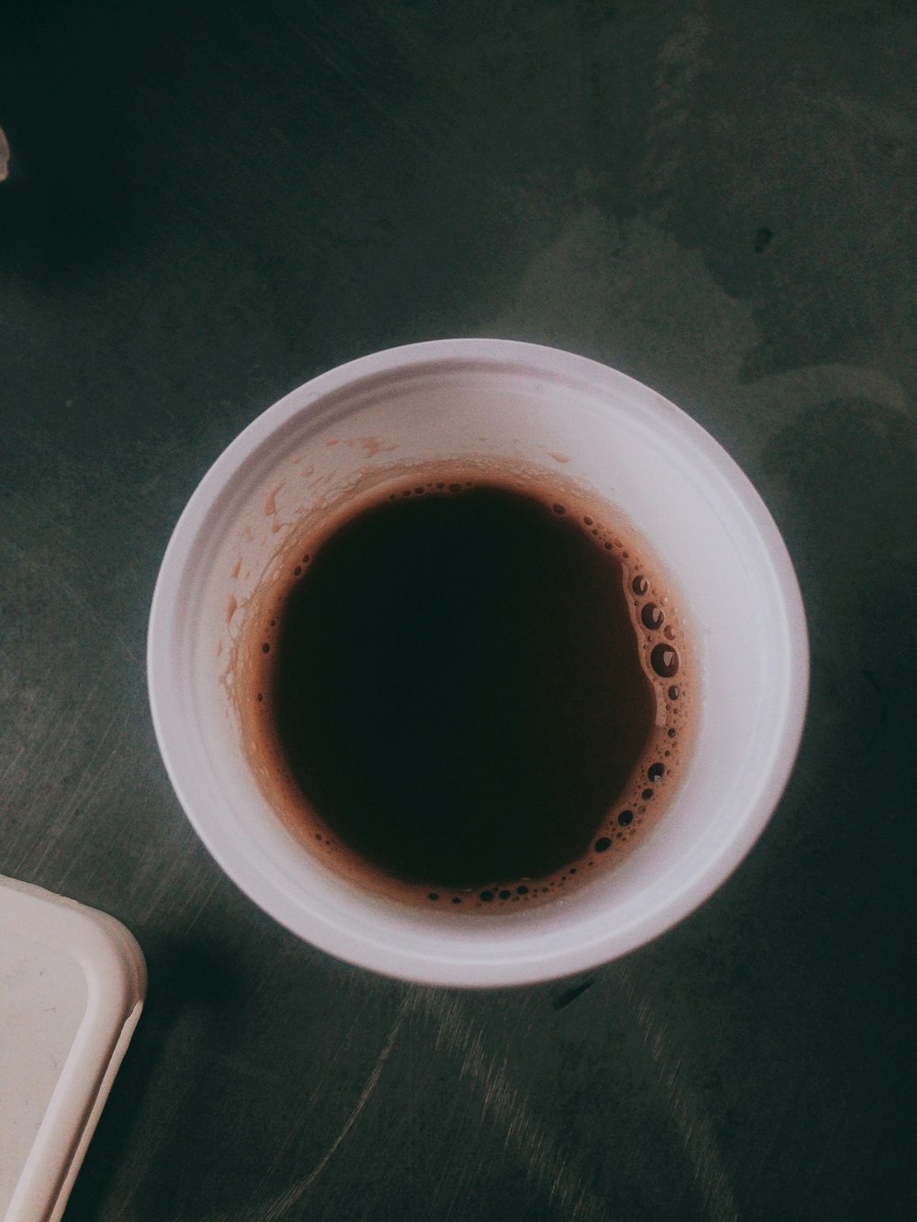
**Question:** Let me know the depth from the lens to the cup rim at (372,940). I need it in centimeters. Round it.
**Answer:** 12 centimeters or so.

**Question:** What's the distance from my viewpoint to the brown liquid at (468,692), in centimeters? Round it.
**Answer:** Depth: 16 centimeters.

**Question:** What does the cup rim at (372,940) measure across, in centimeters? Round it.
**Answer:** Looks like 7 centimeters.

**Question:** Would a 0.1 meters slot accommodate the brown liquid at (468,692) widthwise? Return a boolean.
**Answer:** true

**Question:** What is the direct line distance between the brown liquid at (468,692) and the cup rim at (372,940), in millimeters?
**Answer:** I'd say 51 millimeters.

